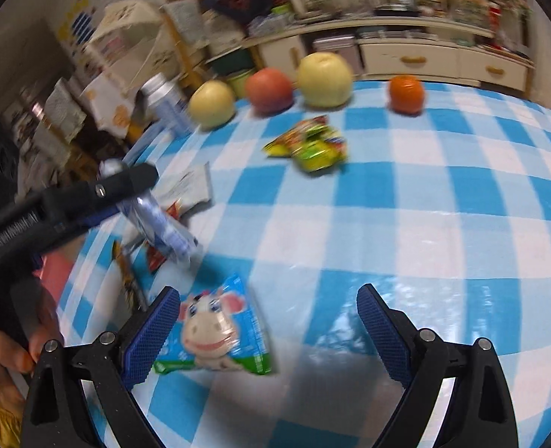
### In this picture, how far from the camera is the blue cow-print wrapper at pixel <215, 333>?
~13.3 cm

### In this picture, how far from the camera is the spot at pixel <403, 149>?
~20.2 cm

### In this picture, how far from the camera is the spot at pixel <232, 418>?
~11.9 cm

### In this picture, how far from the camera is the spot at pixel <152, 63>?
~90.4 cm

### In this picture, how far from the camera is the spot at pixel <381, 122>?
~23.6 cm

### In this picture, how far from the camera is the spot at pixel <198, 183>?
~24.8 cm

